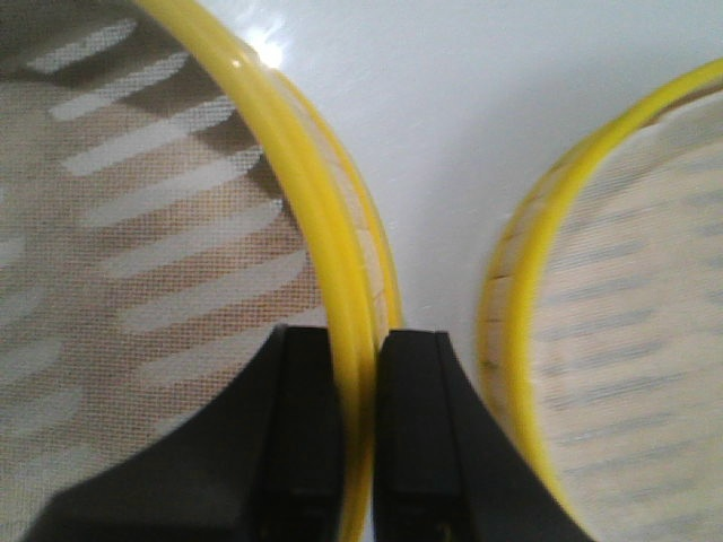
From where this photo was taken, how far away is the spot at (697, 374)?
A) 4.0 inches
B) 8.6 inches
B
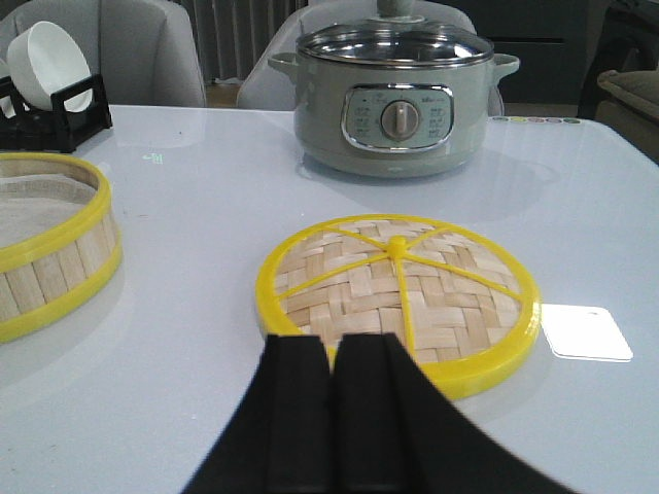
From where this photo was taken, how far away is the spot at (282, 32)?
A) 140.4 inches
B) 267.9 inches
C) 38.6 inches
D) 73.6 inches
C
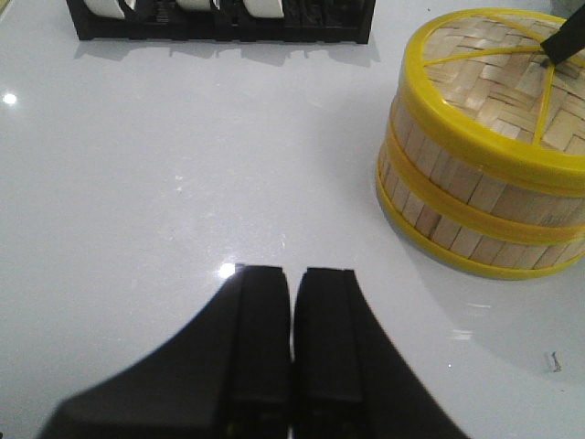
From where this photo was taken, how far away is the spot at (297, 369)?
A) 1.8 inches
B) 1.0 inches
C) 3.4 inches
C
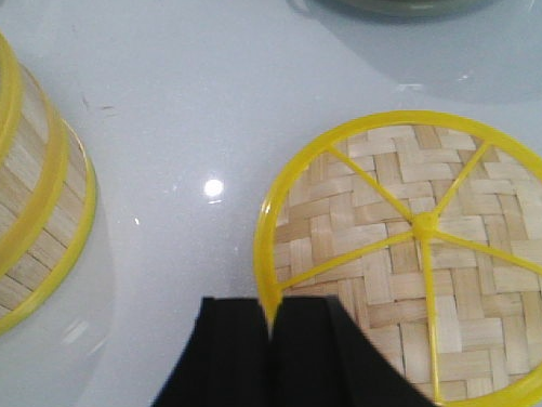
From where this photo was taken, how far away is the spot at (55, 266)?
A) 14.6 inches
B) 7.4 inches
A
